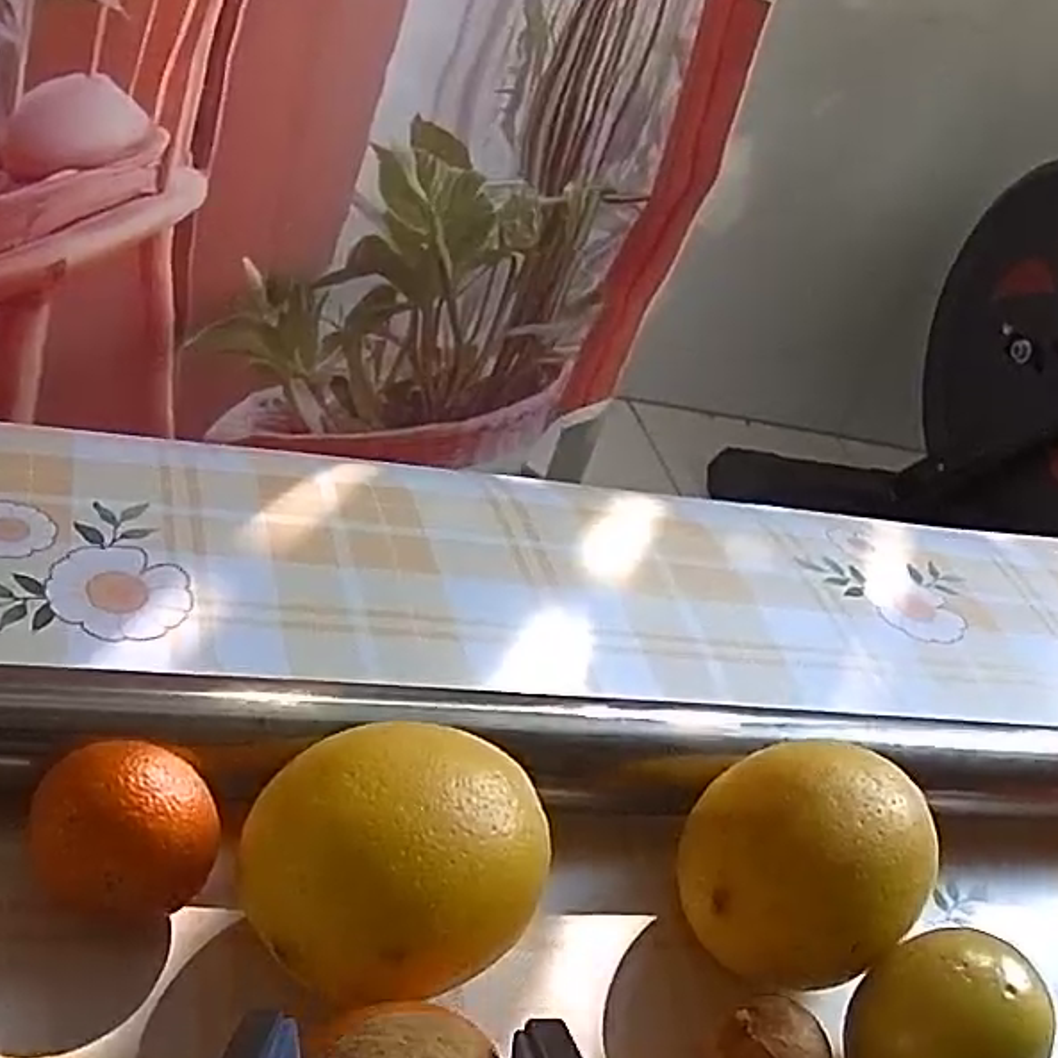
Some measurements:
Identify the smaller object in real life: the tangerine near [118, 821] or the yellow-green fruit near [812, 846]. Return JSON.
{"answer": "tangerine"}
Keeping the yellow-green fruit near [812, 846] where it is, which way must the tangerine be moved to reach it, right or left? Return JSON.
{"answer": "right"}
